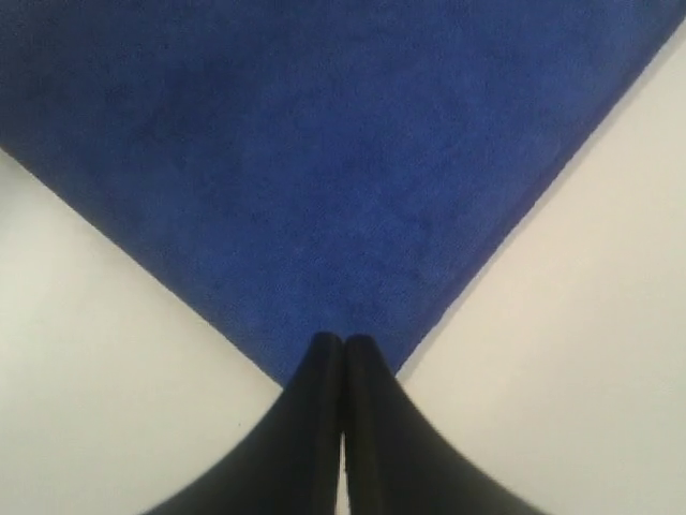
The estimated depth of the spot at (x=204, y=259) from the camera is 23.0 cm.
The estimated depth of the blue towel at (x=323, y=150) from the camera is 22.7 cm.
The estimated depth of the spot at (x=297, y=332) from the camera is 22.2 cm.
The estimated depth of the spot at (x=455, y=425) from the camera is 22.0 cm.
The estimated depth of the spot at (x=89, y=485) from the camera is 23.4 cm.
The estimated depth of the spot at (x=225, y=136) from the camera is 23.3 cm.
